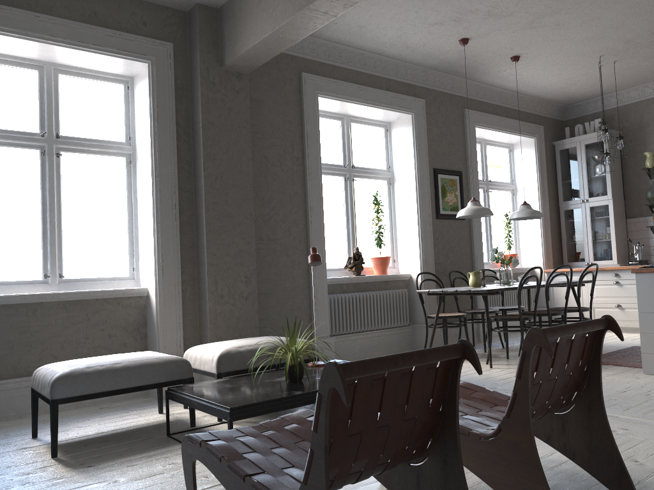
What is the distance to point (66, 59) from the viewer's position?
4.54 metres

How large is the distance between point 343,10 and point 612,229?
18.0 ft

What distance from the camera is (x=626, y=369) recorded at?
15.8 ft

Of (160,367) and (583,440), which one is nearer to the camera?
(583,440)

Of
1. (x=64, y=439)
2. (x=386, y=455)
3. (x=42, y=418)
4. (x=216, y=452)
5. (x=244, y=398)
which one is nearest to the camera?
(x=386, y=455)

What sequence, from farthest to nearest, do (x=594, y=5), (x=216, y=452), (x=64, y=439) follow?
(x=594, y=5), (x=64, y=439), (x=216, y=452)

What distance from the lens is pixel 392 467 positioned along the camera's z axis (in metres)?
1.72

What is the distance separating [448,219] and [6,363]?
15.7ft

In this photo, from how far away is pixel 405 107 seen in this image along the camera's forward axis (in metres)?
6.56

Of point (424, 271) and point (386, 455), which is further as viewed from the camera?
point (424, 271)

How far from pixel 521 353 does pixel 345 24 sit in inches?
169

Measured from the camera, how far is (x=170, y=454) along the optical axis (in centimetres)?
306

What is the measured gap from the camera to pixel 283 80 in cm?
555

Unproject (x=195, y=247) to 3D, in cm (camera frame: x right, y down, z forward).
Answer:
(-134, 2, 486)

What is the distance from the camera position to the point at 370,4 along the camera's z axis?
197 inches

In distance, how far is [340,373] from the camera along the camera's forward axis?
134cm

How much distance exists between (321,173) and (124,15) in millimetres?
2228

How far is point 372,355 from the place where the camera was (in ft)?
20.5

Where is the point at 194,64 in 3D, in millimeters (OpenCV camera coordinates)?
(-1348, -1555, 4859)

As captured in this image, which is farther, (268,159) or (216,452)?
(268,159)

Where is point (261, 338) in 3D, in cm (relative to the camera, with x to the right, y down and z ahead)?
(-68, 71, 427)

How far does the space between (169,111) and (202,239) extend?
43.9 inches

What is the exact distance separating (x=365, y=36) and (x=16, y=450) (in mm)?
4571
